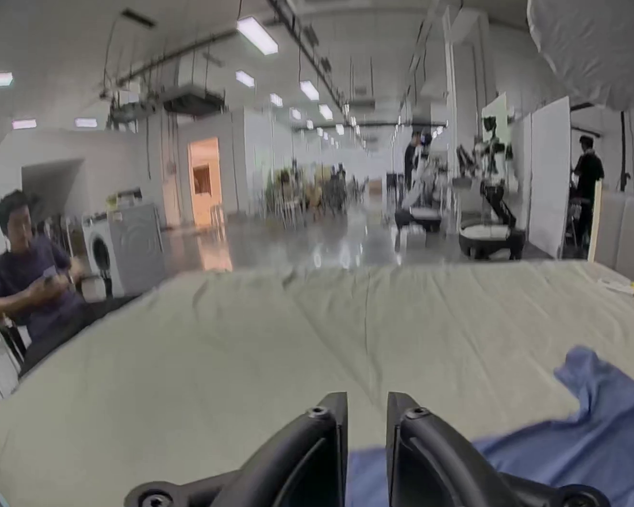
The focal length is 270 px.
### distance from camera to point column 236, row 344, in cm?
approximately 59.4 centimetres

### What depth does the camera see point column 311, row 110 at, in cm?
approximately 718.6 centimetres

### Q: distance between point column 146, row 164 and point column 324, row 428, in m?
approximately 8.271 metres

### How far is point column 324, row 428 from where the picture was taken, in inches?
approximately 3.0 inches

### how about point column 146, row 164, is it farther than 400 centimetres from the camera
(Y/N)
Y

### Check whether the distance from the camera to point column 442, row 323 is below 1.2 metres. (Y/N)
Y

